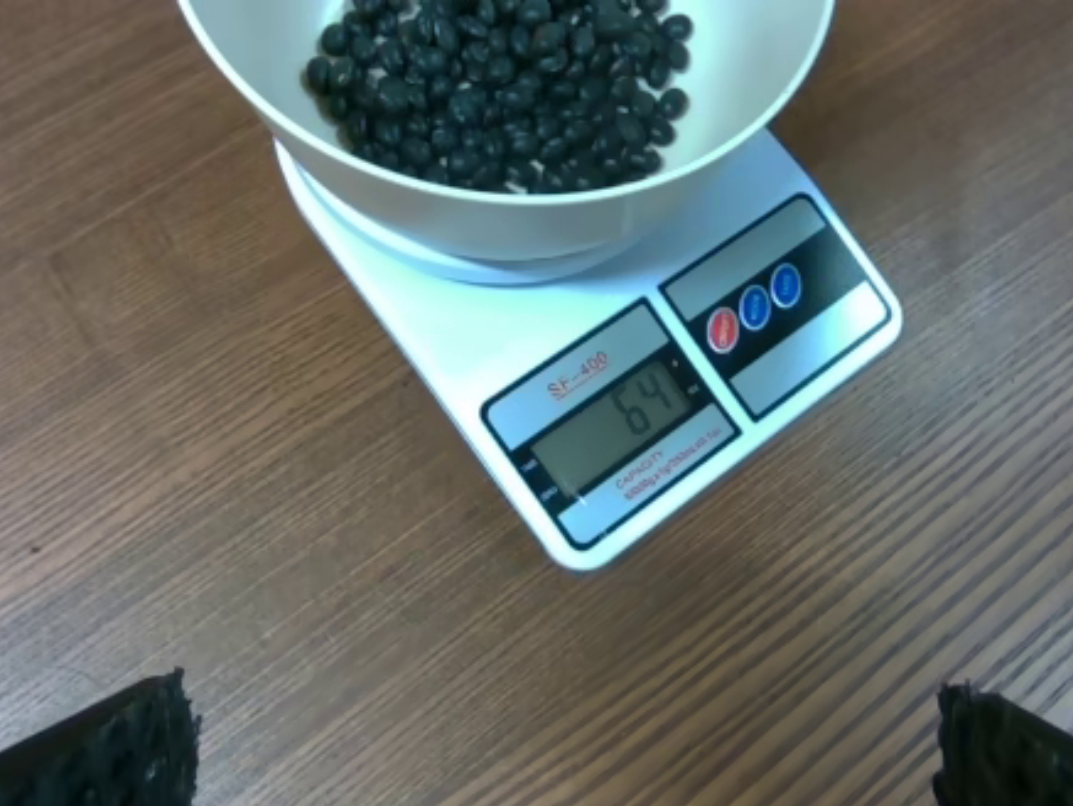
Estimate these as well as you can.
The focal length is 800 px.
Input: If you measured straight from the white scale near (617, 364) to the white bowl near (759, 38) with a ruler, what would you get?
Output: 104 mm
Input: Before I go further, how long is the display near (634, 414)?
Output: 51 mm
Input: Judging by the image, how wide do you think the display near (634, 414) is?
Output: 19 mm
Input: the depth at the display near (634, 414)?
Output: 256 mm
